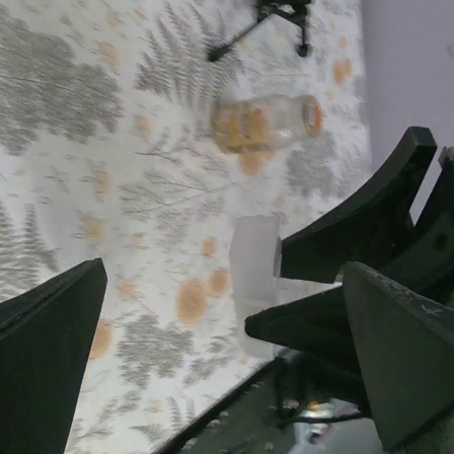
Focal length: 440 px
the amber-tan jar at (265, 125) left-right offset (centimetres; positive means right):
+3.5
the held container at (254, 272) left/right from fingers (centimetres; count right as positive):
+1.5
